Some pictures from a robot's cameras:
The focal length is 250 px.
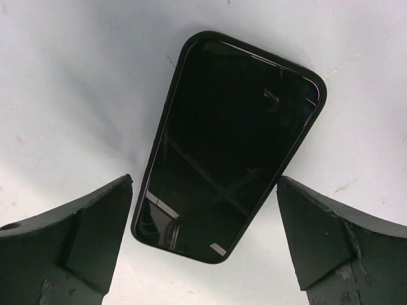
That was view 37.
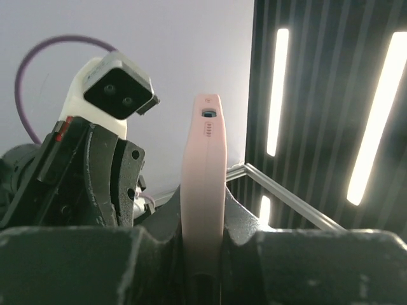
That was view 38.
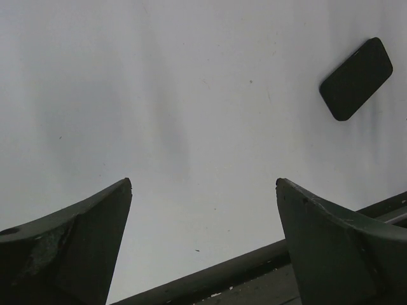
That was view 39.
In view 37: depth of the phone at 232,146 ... 14.4 cm
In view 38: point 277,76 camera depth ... 220.6 cm
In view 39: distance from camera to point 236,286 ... 36.4 cm
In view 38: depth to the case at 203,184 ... 7.2 cm
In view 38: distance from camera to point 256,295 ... 3.6 cm
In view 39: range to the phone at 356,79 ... 41.3 cm
